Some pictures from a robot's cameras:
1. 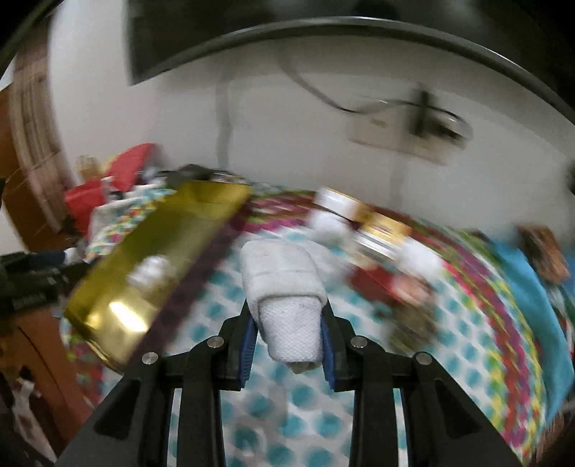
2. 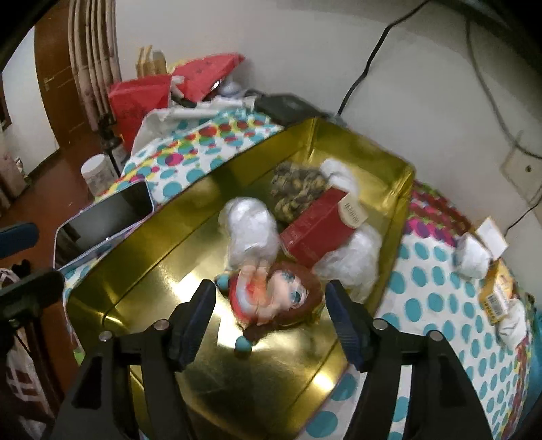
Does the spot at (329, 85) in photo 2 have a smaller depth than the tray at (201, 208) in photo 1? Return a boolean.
true
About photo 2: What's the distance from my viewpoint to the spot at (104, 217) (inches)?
9.3
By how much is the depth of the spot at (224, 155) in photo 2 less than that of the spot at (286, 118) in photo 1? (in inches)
2.3
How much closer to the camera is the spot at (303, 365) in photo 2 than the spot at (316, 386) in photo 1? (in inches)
1.4
